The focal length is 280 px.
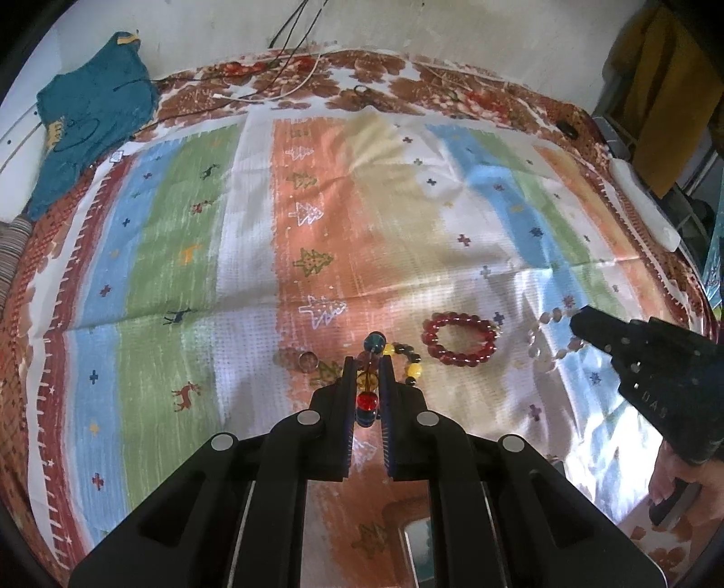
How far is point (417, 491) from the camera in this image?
0.631 feet

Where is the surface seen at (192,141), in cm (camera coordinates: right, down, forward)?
(-32.0, -28.6, 37.5)

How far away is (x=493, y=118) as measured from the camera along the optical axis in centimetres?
60.2

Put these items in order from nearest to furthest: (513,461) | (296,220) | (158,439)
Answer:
(513,461)
(158,439)
(296,220)

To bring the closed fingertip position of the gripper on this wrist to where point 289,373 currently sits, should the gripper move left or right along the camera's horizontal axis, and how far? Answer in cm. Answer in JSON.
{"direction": "left", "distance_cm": 6.7}

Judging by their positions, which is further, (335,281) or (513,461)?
(335,281)

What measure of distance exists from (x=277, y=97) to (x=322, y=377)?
594 millimetres

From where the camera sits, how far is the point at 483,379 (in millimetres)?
252

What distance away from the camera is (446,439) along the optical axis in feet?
0.212

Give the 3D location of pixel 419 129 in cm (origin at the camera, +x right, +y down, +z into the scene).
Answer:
(10.5, -33.8, 47.6)

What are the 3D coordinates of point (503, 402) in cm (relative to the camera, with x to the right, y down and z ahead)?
(13.7, 10.4, 24.1)

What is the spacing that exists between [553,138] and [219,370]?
40.14 inches

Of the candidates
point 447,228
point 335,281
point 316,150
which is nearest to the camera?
point 335,281

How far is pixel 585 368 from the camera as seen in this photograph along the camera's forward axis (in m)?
0.273

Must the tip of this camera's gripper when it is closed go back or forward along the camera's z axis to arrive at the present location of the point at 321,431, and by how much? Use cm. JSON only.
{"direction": "back", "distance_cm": 5.8}

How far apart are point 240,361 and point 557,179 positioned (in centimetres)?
71.6

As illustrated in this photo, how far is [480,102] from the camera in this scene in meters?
0.608

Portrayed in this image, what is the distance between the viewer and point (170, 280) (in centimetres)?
24.6

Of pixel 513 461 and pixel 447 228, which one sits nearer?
pixel 513 461

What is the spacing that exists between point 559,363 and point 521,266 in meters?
0.133

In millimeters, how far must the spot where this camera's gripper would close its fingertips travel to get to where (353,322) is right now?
128

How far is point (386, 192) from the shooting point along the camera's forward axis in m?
0.358

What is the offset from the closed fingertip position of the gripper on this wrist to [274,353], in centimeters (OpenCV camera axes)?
(-8.1, 1.4, 10.2)

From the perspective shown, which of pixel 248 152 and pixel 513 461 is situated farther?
pixel 248 152

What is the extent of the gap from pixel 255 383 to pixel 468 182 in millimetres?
416

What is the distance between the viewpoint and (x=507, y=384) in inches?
9.87

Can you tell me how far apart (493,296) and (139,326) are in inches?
15.36
